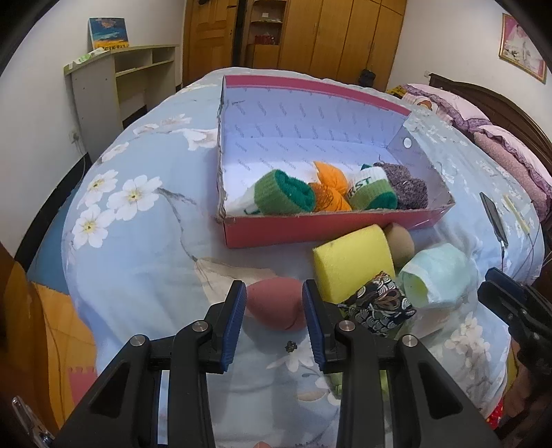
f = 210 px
- please estimate depth for the rolled socks seen at (x=286, y=193)
In centimetres, please. Leave out the unit.
= 14.2
- What's the camera depth reading for the yellow sponge seen at (x=352, y=262) in centimetres? Leave out the unit.
= 15.1
- Say whether the pink sponge seen at (x=274, y=303) sits closer to the lens than the box seen at (x=311, y=231) does. (Y/N)
= Y
- How much larger is the depth of the surface at (x=267, y=94) than that of the bedspread seen at (x=138, y=262) in centimetres? Leave out the unit.
= 6.3
- Judging from the image, how far is the box seen at (x=311, y=231) from the surface at (x=450, y=173) in centimetres? Leave out the unit.
= 43.0
- Which is more close to camera, the surface at (x=450, y=173) or the surface at (x=303, y=236)?
= surface at (x=303, y=236)
- Find the real distance, not the image one, between the bedspread seen at (x=138, y=262) and the yellow sponge seen at (x=352, y=262). In centimetres, please. Leave out the unit.
= 17.4
